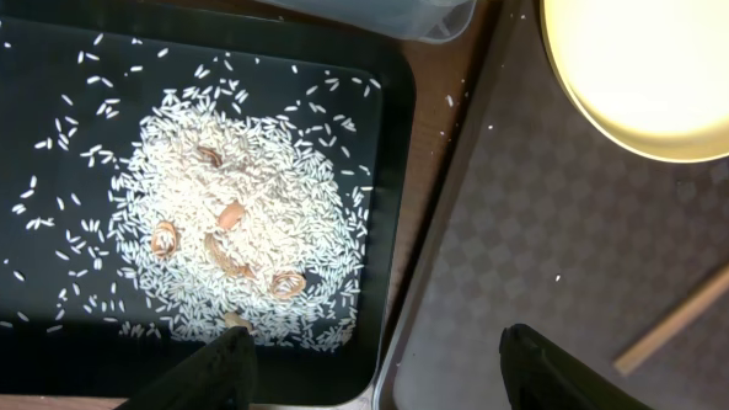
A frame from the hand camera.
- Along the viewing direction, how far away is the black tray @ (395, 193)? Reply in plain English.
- Maybe 0.215 metres.
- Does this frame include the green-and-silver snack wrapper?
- No
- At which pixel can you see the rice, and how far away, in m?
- (257, 205), 0.221 metres
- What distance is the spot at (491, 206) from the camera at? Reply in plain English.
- Looks like 0.238 metres.
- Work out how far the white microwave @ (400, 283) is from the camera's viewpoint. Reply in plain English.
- I can't answer that: there isn't a white microwave in the photo.
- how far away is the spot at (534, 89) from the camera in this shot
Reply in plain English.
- Somewhere near 0.227 metres.
